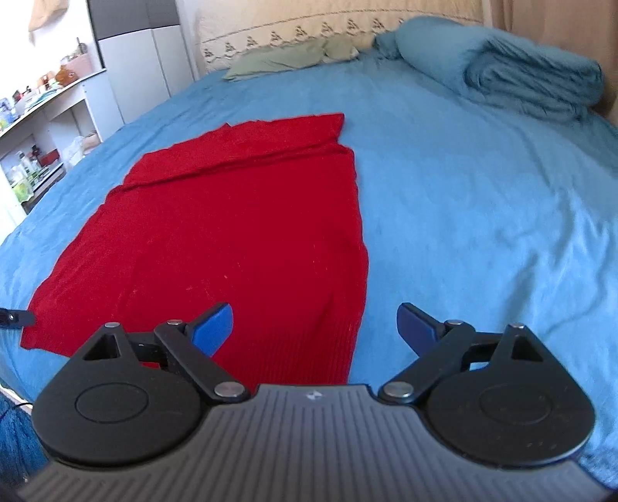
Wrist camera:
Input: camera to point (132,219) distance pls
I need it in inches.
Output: About 14.0in.
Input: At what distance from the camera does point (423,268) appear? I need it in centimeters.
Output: Its depth is about 23.0cm.
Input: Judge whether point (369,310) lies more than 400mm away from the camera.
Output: nope
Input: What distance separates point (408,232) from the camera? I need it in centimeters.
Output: Estimated at 26.4cm.
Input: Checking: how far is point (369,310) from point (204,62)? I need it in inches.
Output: My estimate is 82.8in.
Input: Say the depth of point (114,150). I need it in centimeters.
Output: The camera is 69.0cm from point (114,150).
